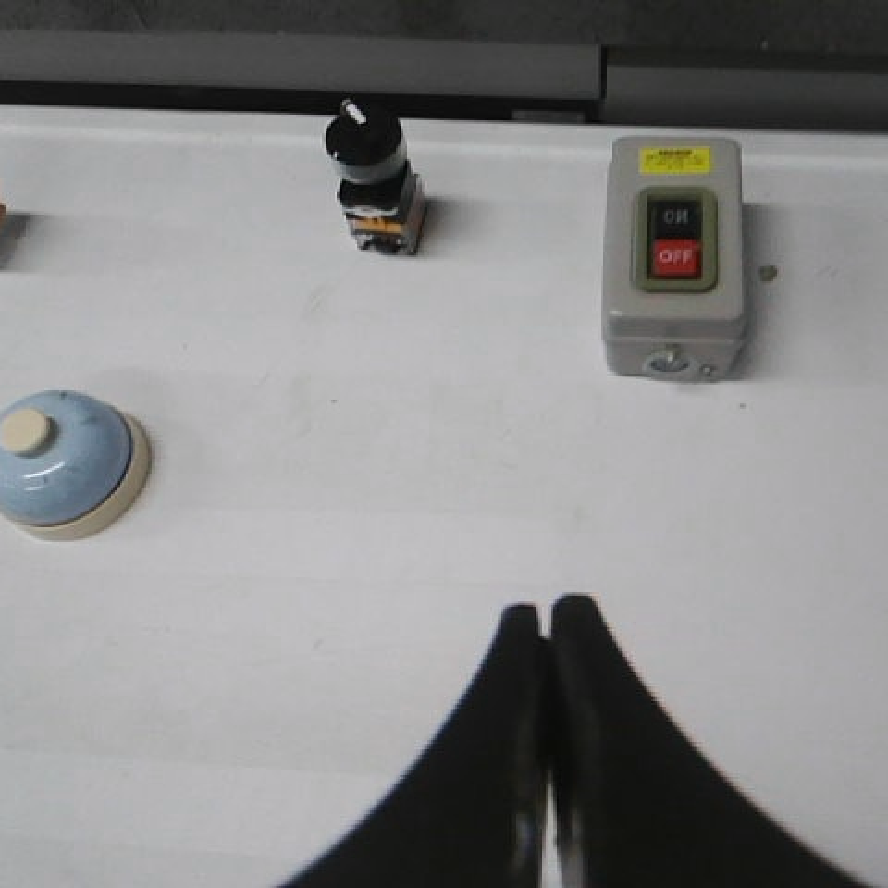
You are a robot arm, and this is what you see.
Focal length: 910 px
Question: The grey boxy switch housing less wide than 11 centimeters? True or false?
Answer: True

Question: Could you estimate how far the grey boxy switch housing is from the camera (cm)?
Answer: 36.6 centimeters

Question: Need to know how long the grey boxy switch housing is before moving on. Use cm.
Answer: 10.7 centimeters

